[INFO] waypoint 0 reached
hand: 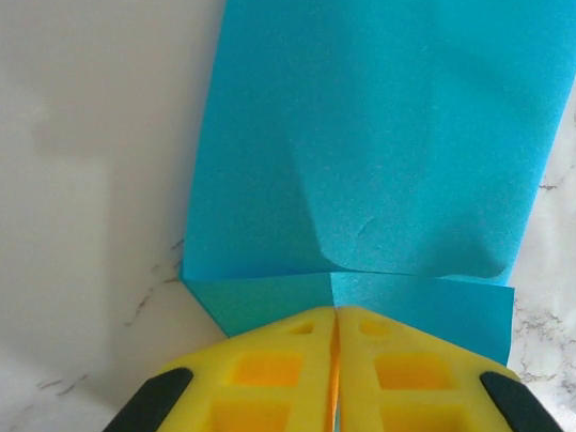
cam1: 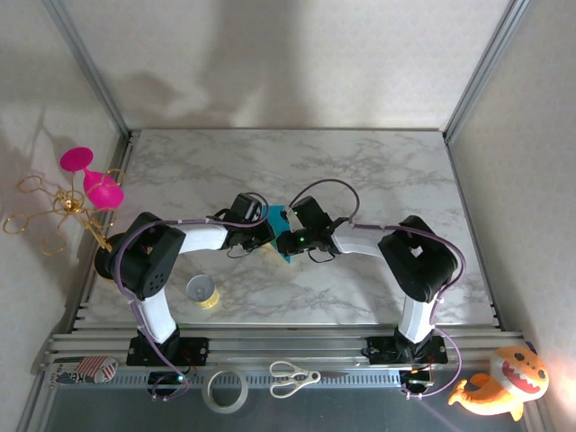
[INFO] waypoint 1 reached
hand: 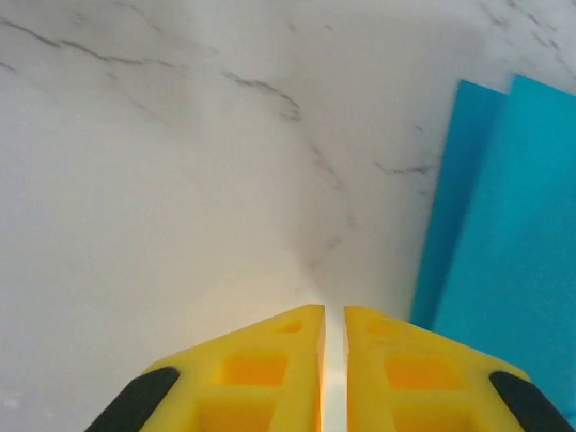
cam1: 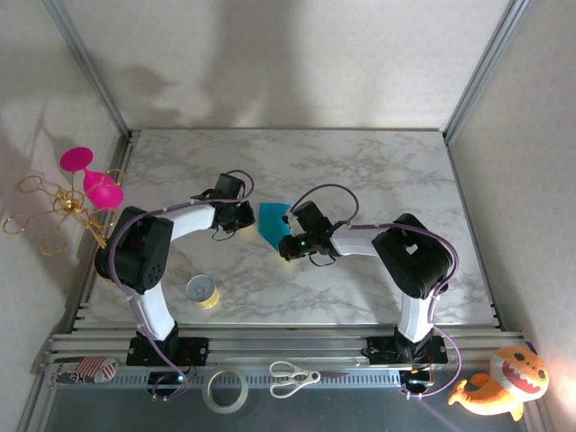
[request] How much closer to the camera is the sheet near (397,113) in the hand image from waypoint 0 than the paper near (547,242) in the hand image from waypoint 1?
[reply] 3.5 cm.
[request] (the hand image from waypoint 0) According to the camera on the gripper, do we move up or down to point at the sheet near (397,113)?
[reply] Up.
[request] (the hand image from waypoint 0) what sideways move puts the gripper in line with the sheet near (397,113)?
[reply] Right by 1.3 cm.
